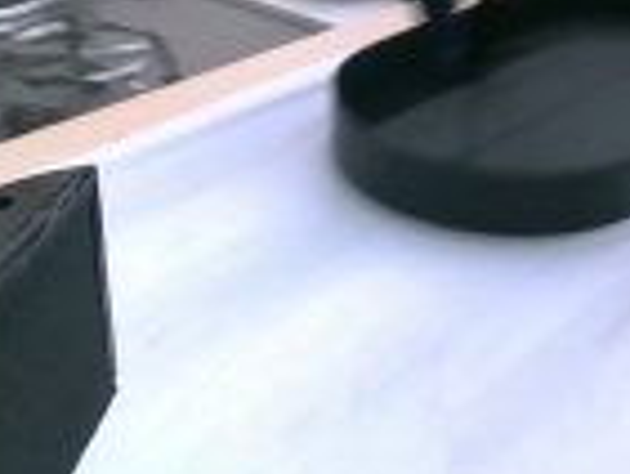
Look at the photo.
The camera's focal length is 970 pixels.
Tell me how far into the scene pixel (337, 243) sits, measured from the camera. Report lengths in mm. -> Approximately 376 mm
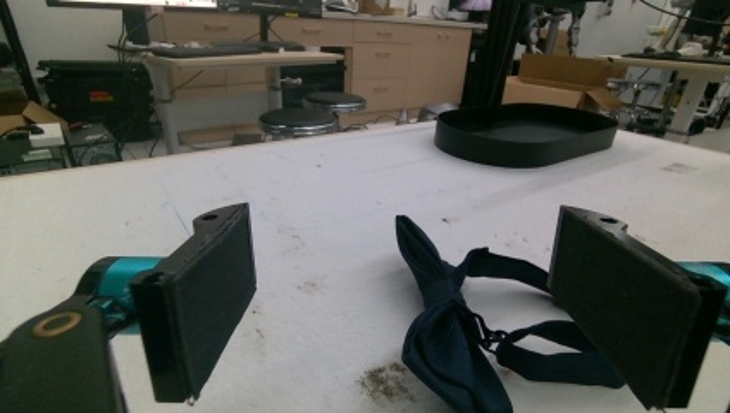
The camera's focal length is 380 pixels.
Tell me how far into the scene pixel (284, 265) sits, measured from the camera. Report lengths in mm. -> Approximately 229 mm
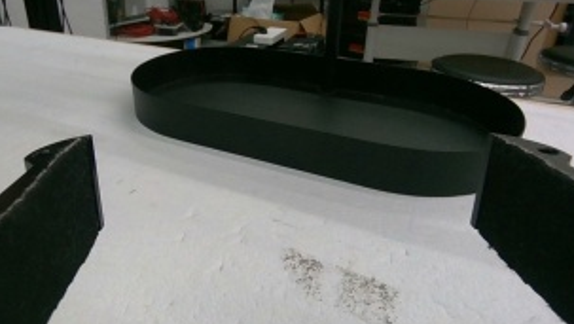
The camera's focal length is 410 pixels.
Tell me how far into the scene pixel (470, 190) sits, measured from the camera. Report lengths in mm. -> Approximately 248 mm
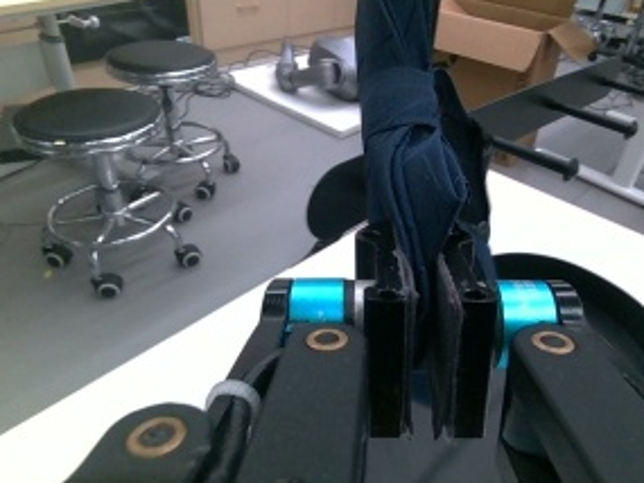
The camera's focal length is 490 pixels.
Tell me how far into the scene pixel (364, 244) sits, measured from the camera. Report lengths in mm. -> Approximately 101 mm
